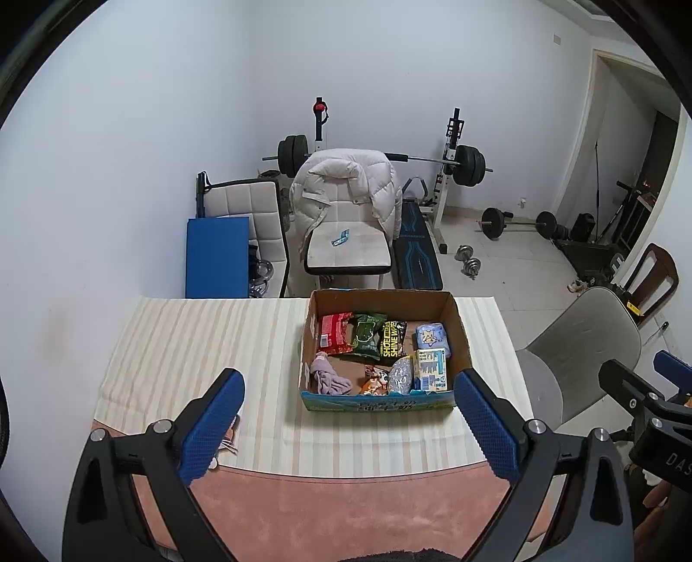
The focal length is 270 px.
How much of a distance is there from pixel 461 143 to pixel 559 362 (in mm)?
1735

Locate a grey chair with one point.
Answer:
[580, 342]

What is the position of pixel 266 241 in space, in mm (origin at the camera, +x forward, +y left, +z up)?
(1168, 371, 236)

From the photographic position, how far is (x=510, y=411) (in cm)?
7.4

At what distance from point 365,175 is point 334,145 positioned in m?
0.757

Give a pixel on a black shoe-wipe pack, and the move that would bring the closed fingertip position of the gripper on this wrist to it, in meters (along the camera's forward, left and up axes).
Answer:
(392, 338), offset (0.453, -0.103, -0.070)

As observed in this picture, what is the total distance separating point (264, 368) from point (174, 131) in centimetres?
93.0

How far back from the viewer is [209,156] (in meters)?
1.038

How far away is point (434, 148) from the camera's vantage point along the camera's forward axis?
1.765m

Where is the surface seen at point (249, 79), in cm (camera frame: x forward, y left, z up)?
(123.2, 64.0, 139.7)

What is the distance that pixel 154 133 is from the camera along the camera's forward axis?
603 mm

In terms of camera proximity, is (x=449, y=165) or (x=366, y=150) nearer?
(x=366, y=150)

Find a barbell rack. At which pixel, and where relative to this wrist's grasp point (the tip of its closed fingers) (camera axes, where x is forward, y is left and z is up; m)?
(454,160), offset (1.453, -0.753, 0.956)

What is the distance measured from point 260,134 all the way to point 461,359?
1.965 metres

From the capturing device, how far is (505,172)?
1.849m

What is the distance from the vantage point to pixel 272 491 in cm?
38.4

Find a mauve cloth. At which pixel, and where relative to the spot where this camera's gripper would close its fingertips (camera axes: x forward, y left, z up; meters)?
(327, 378), offset (0.371, 0.039, -0.136)

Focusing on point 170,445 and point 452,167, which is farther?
point 452,167

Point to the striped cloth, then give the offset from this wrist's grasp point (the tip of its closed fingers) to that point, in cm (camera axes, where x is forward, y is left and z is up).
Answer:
(208, 346), offset (46.7, 35.2, -10.3)

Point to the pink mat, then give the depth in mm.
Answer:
(346,510), 364 mm

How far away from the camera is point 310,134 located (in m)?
1.700

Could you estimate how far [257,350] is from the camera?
59.8 centimetres

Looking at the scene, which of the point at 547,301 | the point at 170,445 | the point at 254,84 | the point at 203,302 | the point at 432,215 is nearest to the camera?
the point at 170,445
